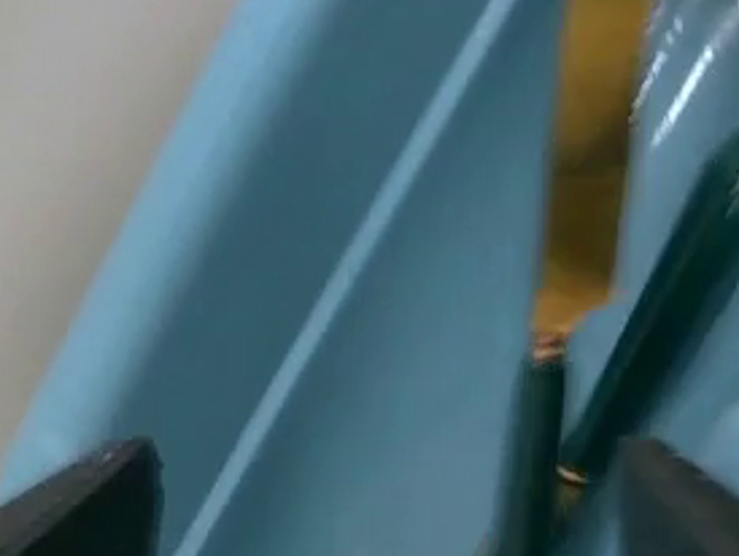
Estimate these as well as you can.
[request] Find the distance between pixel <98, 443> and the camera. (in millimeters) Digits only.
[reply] 227
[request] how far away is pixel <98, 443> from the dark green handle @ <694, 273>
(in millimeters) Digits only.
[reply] 130
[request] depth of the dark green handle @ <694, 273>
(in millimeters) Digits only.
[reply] 213
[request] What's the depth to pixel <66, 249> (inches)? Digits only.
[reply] 10.1
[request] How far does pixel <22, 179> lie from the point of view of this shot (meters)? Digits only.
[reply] 0.241
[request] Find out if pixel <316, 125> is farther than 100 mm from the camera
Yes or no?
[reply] Yes.
